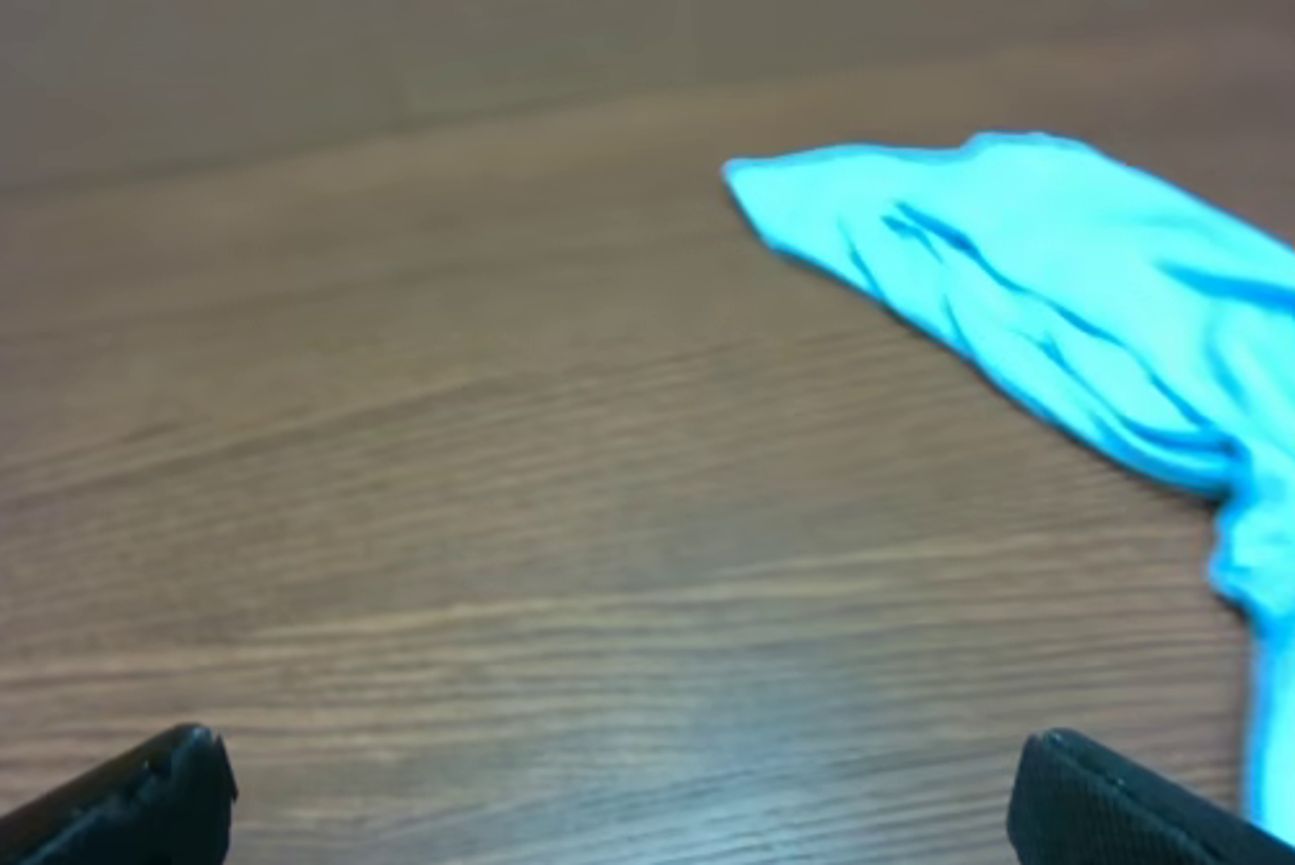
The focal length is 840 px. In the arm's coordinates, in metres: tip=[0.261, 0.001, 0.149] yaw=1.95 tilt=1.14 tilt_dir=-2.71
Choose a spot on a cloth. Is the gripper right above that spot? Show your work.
Cloth: pixel (1161, 328)
Going straight down, the gripper lands: below the picture
Offset right in the picture: about 0.200 m
Offset up in the picture: about 0.224 m
Picture right, in the arm's axes = (cos(yaw), sin(yaw)) = (cos(1.95), sin(1.95)) = (-0.370, 0.929)
Picture up, in the arm's axes = (-sin(yaw), cos(yaw)) = (-0.929, -0.370)
Move = offset right * picture right + offset up * picture up = 0.200 * (-0.370, 0.929) + 0.224 * (-0.929, -0.370) = (-0.282, 0.103) m
New position = tip + move = (0.261, 0.001) + (-0.282, 0.103) = (-0.021, 0.104) m
Length of the move = sqrt((-0.282)^2 + 0.103^2) = 0.300 m
Lined up (within 0.02 m)? 0.300 >= 0.02, so no
